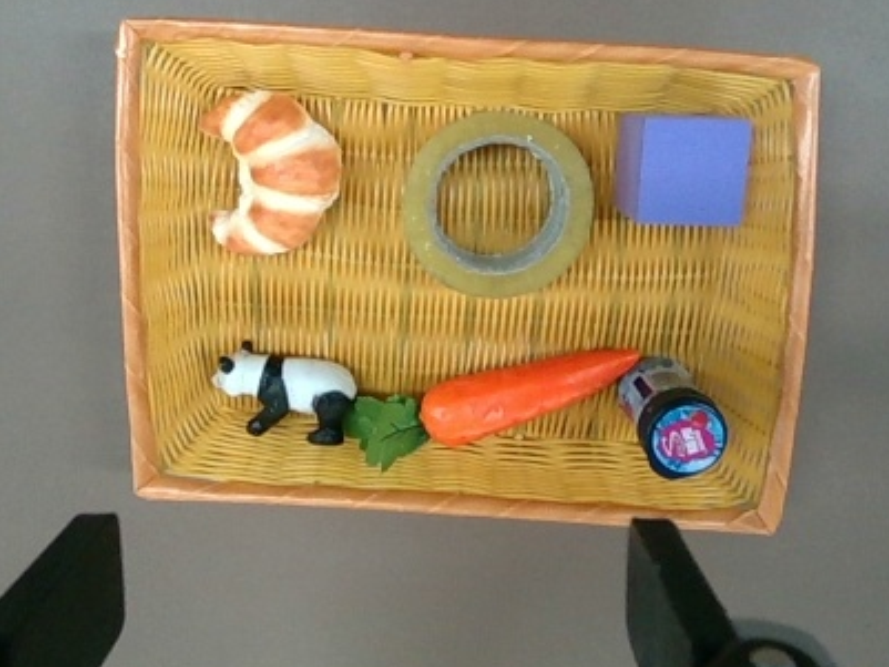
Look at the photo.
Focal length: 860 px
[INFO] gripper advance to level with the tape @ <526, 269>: 34.5 cm
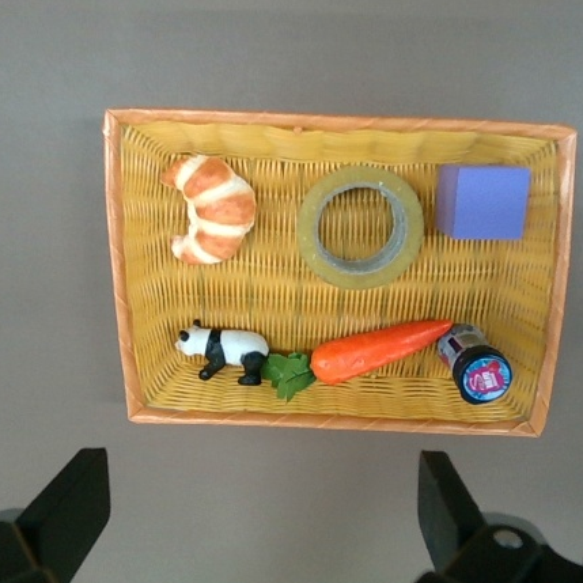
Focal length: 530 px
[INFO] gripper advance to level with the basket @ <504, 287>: 35.6 cm
